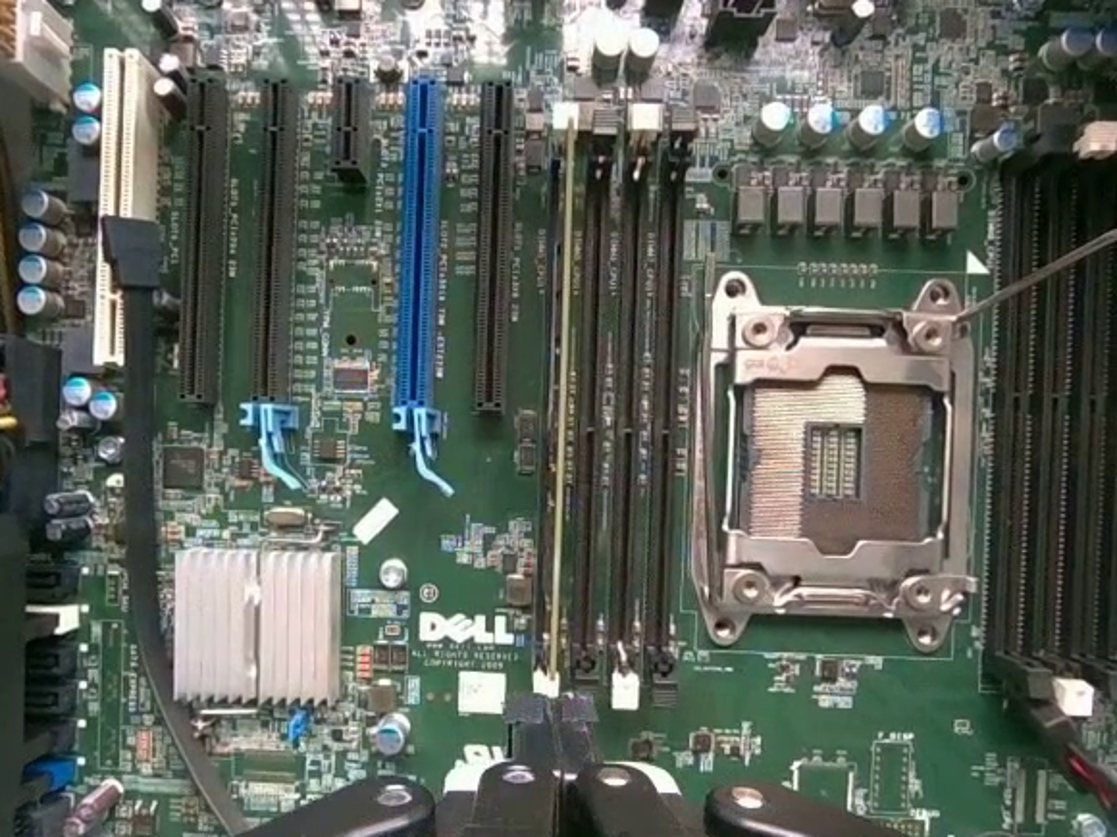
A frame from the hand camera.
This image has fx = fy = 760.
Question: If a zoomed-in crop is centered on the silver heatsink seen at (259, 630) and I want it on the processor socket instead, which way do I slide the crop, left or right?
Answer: right

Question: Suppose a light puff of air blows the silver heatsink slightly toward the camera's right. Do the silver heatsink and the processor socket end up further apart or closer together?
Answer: closer together

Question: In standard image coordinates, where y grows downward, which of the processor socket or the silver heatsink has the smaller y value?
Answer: the processor socket

